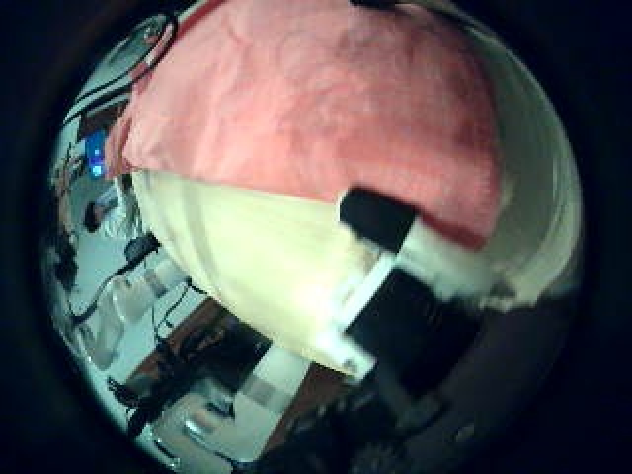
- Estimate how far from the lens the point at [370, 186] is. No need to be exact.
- 64 mm from the camera.
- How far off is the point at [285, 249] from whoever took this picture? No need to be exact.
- Maybe 106 mm.
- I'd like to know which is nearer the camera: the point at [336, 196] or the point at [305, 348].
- The closer one is the point at [336, 196].
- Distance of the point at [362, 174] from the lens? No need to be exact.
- It's 63 mm away.
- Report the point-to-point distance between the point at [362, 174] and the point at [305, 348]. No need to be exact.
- Close to 246 mm.
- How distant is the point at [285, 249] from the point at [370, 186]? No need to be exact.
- They're about 71 mm apart.
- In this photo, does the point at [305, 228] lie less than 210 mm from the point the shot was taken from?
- yes
